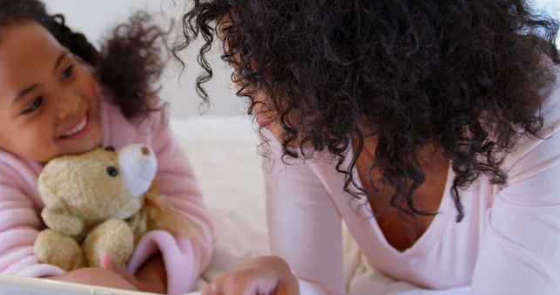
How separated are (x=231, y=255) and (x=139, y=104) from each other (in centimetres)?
26

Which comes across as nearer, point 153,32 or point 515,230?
point 515,230

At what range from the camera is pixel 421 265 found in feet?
3.45

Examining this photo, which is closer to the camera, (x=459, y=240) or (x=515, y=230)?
(x=515, y=230)

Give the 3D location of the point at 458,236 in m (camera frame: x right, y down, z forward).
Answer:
(0.21, 0.10, 1.01)

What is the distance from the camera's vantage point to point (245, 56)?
2.33 ft

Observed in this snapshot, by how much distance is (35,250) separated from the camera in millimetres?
1029

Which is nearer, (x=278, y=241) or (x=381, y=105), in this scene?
(x=381, y=105)

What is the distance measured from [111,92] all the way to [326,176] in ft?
1.34

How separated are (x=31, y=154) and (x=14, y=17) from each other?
19cm

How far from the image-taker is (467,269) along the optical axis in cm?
106

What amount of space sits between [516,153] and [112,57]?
68 centimetres

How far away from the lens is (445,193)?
95 centimetres

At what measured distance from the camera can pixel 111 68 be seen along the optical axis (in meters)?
1.26

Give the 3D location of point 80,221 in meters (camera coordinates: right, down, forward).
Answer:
(-0.26, 0.10, 1.09)

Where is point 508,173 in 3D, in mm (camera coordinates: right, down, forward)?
(218, 24, 834)

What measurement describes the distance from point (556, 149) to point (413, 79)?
7.6 inches

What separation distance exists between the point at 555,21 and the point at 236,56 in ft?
0.97

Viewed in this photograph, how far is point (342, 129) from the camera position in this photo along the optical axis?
72cm

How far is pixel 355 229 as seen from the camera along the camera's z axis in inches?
42.3

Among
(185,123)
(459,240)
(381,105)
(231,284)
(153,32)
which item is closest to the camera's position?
(381,105)

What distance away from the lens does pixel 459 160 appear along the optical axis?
30.0 inches

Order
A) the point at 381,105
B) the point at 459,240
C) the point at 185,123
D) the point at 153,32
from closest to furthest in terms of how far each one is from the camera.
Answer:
the point at 381,105 → the point at 459,240 → the point at 153,32 → the point at 185,123
